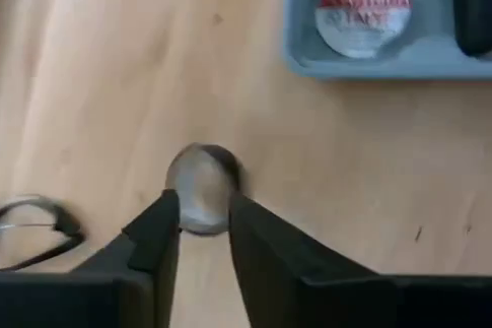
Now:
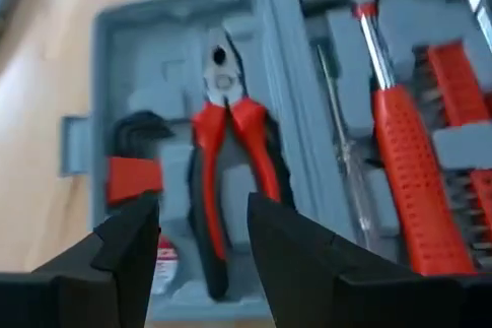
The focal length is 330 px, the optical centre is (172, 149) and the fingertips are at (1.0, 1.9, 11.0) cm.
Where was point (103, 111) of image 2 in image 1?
out of view
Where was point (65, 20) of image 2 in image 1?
out of view
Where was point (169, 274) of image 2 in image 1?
[393, 29]
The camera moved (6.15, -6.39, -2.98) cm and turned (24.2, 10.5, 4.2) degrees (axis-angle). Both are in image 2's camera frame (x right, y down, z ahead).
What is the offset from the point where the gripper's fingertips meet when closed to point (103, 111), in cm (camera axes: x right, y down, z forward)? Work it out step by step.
In image 1: out of view, so can't triangulate
Estimated depth ≈ 22.1 cm
Right of the camera = (x − centre x) × depth ÷ focal length = (103 − 172) × 22.1 ÷ 330 = -4.6 cm
Down from the camera = (y − centre y) × depth ÷ focal length = (111 − 149) × 22.1 ÷ 330 = -2.5 cm
Offset = (right, down, depth) − fingertips = (-4.6, -2.5, 22.1) − (1.0, 1.9, 11.0) = (-5.6, -4.4, 11.1) cm
Between the fingers? no
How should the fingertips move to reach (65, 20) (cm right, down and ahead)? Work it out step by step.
In image 1: out of view, so can't triangulate
Estimated depth ≈ 27.0 cm
Right of the camera = (x − centre x) × depth ÷ focal length = (65 − 172) × 27.0 ÷ 330 = -8.8 cm
Down from the camera = (y − centre y) × depth ÷ focal length = (20 − 149) × 27.0 ÷ 330 = -10.6 cm
Offset = (right, down, depth) − fingertips = (-8.8, -10.6, 27.0) − (1.0, 1.9, 11.0) = (-9.8, -12.5, 16.0) cm
Between the fingers? no
